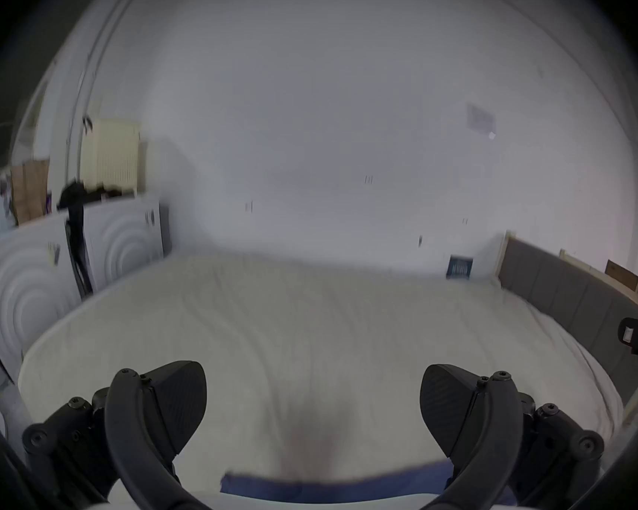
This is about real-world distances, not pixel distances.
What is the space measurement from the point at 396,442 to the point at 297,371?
10.17 inches

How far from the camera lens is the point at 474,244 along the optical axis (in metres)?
1.07

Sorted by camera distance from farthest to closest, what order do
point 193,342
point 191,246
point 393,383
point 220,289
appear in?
point 191,246
point 220,289
point 193,342
point 393,383

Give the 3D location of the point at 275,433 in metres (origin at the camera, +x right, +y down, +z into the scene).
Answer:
(-0.075, 0.307, 0.275)

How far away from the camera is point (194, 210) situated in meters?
1.19

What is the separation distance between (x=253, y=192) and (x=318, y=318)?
82.2 cm

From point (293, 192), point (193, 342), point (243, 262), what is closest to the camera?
point (193, 342)

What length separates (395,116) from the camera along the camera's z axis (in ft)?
3.05

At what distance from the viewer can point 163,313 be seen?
0.53m

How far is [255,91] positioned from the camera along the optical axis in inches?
37.22

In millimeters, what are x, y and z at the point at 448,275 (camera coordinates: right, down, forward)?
(793, 118, 1144)

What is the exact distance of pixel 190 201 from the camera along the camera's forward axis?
1180 mm

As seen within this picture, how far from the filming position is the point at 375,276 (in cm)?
100.9

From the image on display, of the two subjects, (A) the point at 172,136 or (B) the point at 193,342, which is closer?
(B) the point at 193,342

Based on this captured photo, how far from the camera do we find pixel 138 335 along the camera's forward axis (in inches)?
16.31

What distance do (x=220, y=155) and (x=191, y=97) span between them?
1.701 feet

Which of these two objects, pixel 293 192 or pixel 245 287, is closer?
pixel 245 287

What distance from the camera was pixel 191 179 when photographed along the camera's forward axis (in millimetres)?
1136

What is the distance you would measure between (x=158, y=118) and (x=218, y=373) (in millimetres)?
1672

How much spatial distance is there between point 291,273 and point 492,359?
0.84 metres

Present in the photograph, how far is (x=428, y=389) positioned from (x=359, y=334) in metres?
0.52

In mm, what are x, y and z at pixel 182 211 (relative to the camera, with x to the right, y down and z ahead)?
(-905, -298, 1203)

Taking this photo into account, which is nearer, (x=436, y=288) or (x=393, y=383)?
(x=393, y=383)
